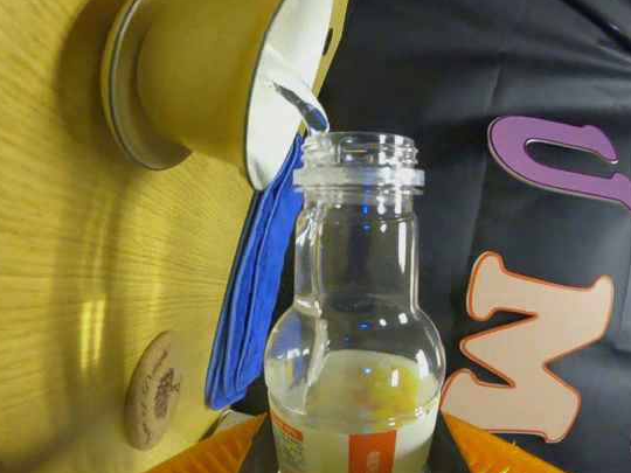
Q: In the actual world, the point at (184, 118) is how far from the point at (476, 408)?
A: 617mm
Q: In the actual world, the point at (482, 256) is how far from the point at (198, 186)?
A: 484mm
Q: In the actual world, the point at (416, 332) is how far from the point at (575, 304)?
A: 621mm
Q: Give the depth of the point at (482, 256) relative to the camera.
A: 567mm
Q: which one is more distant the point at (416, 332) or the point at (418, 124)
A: the point at (418, 124)
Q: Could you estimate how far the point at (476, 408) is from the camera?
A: 512mm
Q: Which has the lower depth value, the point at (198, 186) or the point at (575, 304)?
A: the point at (198, 186)
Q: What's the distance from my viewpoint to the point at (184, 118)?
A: 108mm
